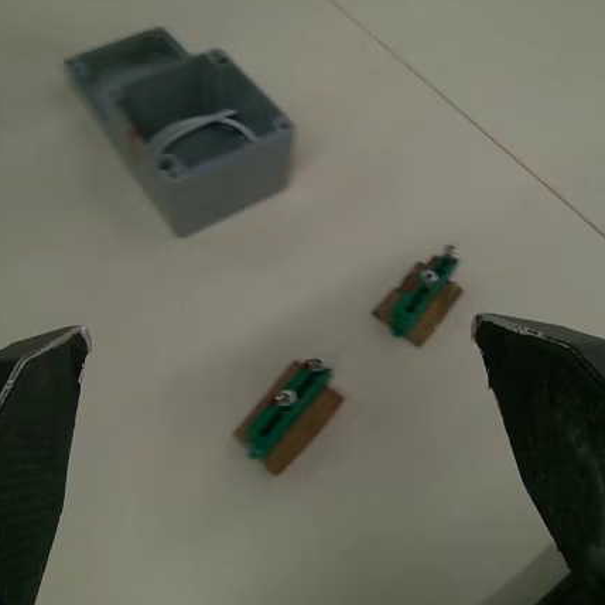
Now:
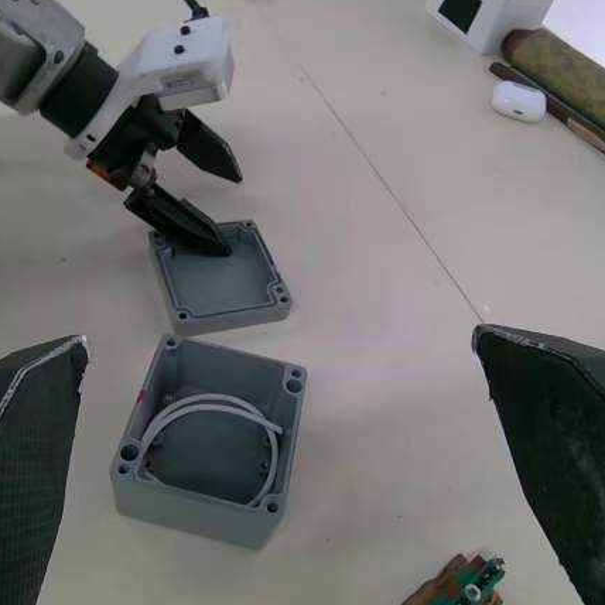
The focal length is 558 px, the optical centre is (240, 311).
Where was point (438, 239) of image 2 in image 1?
[369, 18]
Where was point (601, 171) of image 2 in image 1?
out of view
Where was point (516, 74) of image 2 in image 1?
out of view
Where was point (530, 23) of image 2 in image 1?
out of view
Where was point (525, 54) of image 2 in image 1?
out of view
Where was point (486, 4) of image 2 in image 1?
out of view
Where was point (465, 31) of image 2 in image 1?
out of view
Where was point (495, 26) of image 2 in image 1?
out of view
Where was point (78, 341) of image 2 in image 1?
on the gripper
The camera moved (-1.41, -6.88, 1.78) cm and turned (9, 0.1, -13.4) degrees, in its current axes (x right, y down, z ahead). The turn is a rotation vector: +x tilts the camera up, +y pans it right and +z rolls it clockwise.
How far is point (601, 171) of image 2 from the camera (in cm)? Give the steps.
In image 1: out of view, so can't triangulate
Depth ≈ 52.0 cm
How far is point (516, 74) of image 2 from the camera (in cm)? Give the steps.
In image 1: out of view, so can't triangulate
Depth ≈ 60.7 cm
